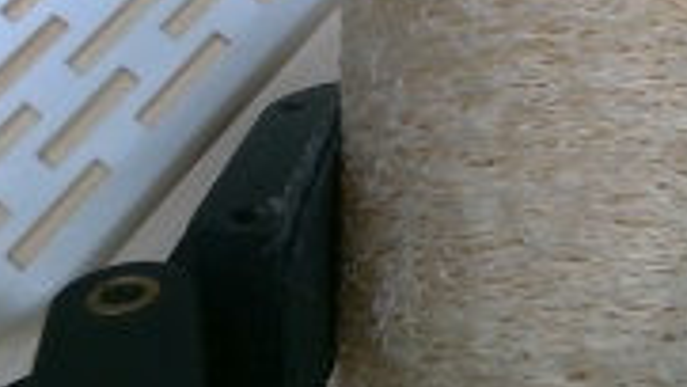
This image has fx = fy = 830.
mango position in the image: no mango in this image
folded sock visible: NO
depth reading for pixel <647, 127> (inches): 2.4
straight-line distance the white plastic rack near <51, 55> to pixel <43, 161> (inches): 0.8
